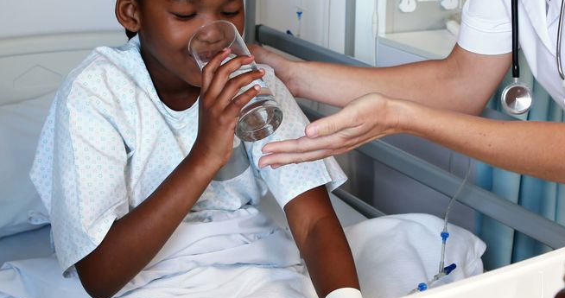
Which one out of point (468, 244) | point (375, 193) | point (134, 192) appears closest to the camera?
point (134, 192)

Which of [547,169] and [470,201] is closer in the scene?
[547,169]

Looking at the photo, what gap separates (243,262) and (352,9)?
1240mm

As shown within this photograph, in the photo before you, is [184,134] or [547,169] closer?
[547,169]

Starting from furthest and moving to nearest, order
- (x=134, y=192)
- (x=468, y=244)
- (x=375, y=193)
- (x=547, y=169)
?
(x=375, y=193) → (x=468, y=244) → (x=134, y=192) → (x=547, y=169)

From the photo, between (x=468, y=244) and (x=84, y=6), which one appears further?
(x=84, y=6)

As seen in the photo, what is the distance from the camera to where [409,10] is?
2.59 metres

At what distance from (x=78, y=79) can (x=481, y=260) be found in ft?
3.23

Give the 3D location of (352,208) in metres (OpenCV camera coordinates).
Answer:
(0.19, 0.16, 2.27)

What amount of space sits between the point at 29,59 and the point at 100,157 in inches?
41.5

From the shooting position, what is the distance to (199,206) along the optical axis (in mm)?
1697

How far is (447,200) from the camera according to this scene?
2.25 m

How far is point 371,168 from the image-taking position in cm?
251

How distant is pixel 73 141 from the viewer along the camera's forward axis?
1460 millimetres

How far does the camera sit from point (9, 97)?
2418mm

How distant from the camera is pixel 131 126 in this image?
156 cm

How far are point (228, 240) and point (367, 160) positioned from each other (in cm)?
93

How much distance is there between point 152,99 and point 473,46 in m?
0.64

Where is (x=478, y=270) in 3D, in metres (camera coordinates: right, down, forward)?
(0.43, 0.27, 1.85)

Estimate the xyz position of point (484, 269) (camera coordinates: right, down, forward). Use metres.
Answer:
(0.48, 0.29, 2.01)

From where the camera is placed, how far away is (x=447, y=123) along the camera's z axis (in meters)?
1.33

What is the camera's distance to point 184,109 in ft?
5.36

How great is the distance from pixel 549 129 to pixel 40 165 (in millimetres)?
936
